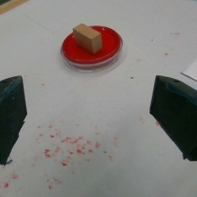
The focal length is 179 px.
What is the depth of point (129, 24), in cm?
26.5
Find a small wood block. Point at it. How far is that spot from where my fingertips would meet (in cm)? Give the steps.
Where the fingertips would meet: pixel (87, 90), depth ~ 10.8 cm
Small wood block: pixel (86, 39), depth ~ 20.5 cm
Ahead = object depth - fingertip depth = 20.5 - 10.8 = 9.7 cm
Right of the fingertips ~ 0.3 cm
Down from the fingertips ~ -6.4 cm
Total distance = sqrt(ahead**2 + right**2 + down**2) = sqrt(9.7**2 + 0.3**2 + (-6.4)**2) = 11.6 cm
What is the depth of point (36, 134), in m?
0.179
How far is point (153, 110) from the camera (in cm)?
10.7
